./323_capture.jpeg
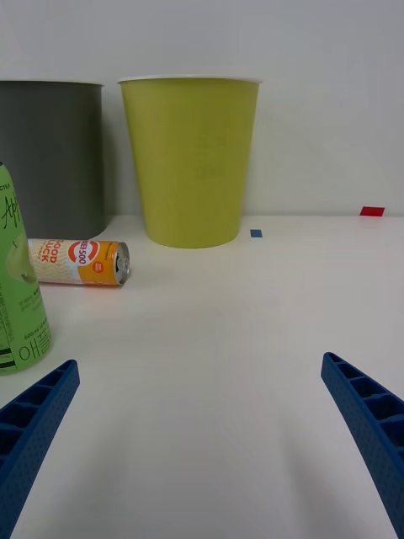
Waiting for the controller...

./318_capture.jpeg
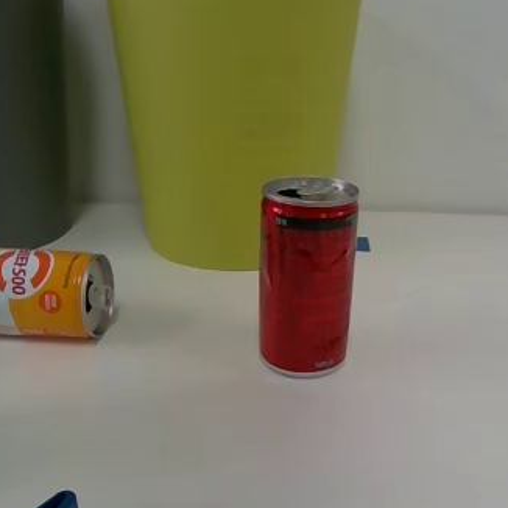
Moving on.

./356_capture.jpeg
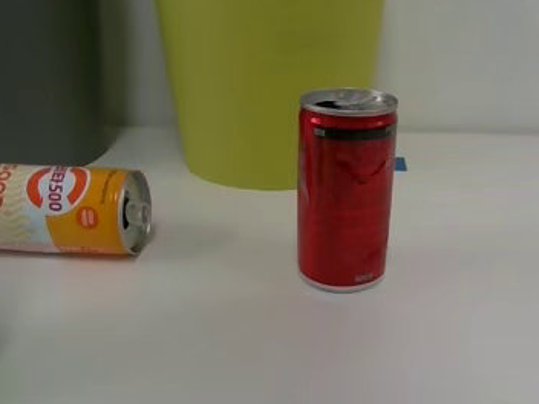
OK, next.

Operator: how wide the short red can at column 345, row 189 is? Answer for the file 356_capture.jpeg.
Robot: 51 mm
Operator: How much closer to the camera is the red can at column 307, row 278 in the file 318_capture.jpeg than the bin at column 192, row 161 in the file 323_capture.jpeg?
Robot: 123 mm
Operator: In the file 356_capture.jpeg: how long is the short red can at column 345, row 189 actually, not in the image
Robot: 111 mm
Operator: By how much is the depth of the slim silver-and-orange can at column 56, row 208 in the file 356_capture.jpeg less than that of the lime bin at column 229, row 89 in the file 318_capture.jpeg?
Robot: 75 mm
